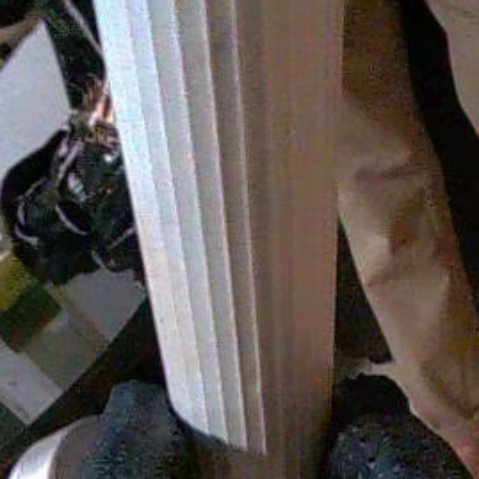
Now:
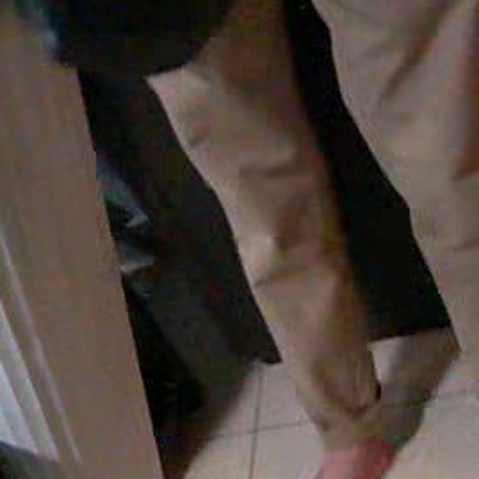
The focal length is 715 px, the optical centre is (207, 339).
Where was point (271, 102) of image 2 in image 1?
[387, 107]
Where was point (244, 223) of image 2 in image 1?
[358, 224]
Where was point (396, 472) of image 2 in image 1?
out of view
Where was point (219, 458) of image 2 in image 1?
hidden
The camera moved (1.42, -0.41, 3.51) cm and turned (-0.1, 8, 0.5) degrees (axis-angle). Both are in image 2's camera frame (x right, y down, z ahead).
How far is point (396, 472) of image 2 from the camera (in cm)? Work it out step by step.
Same point in image 1: out of view, so can't triangulate
Estimated depth ≈ 89.1 cm
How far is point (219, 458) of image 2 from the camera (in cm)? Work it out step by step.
Same point in image 1: hidden, so can't triangulate
Estimated depth ≈ 99.5 cm
